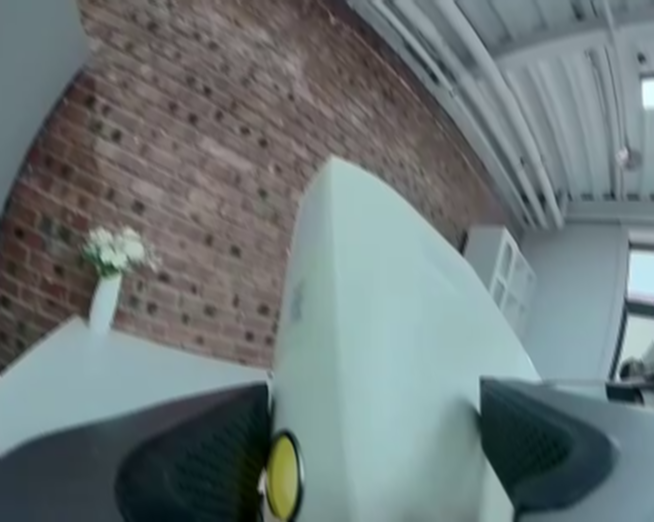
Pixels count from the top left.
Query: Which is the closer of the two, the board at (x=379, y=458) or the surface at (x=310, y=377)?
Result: The board at (x=379, y=458).
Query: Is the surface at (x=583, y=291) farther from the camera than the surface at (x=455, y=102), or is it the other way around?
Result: the surface at (x=583, y=291)
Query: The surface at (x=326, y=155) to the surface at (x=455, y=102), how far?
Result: Approximately 1001 mm.
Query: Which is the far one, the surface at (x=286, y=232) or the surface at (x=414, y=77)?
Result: The surface at (x=414, y=77) is more distant.
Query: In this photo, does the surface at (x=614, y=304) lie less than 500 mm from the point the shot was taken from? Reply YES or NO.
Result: NO
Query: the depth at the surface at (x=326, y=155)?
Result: Maybe 1075 mm.
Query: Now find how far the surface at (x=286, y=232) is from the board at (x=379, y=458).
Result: It's about 997 mm.
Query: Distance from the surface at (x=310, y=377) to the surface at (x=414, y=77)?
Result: Straight line: 1772 mm.
